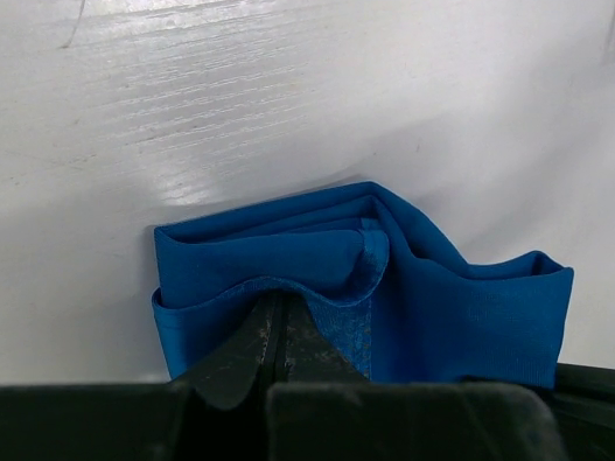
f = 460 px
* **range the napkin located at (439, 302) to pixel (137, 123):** 0.096 m
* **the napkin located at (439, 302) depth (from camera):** 0.132 m
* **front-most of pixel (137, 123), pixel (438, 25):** Pixel (137, 123)
